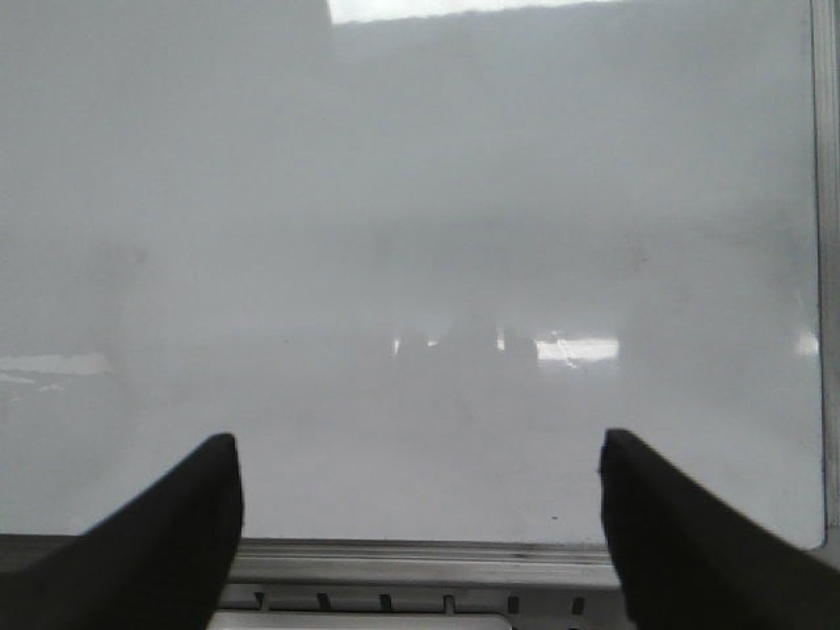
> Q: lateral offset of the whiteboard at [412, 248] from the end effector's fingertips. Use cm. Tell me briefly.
My estimate is 0.4 cm to the left.
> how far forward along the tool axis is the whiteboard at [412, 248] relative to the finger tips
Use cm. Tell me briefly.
18.9 cm or so.
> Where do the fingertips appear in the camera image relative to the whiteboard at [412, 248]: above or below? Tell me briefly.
In the camera image, the fingertips are below the whiteboard at [412, 248].
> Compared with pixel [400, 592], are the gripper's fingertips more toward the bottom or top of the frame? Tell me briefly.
The gripper's fingertips are nearer the top of the frame than pixel [400, 592].
